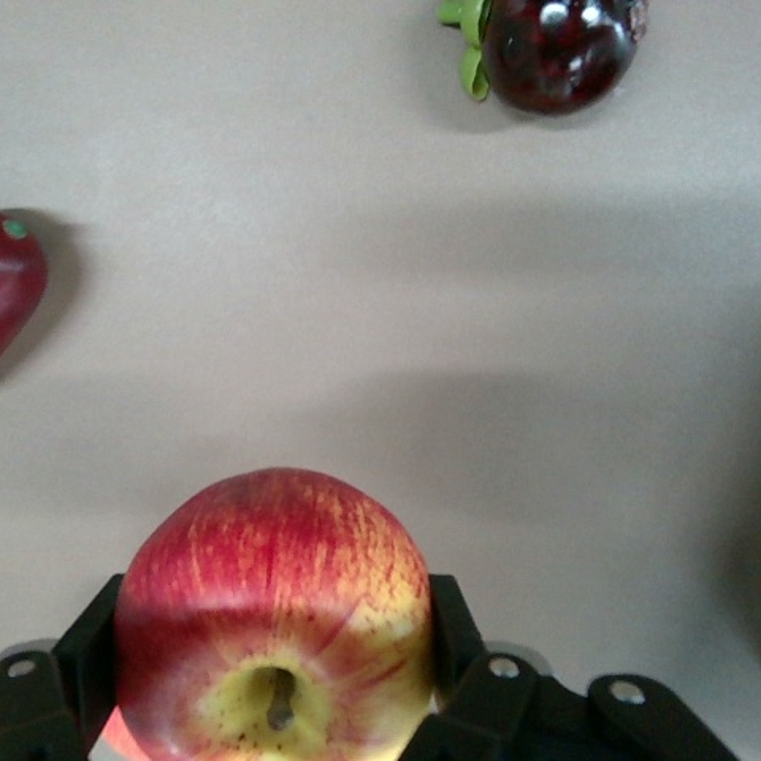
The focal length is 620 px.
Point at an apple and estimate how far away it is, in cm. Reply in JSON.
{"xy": [275, 611], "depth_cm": 11.2}
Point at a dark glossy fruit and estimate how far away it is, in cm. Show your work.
Pixel: (557, 54)
Edges: (485, 57), (631, 57)
Span in the image = 631 − 485 = 146 px
True span ≈ 4.9 cm
Distance = focal length × true span ÷ span in the image = 620 × 4.9 ÷ 146 = 20.8 cm
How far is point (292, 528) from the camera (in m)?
0.12
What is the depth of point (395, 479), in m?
0.31
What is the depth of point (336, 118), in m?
0.26
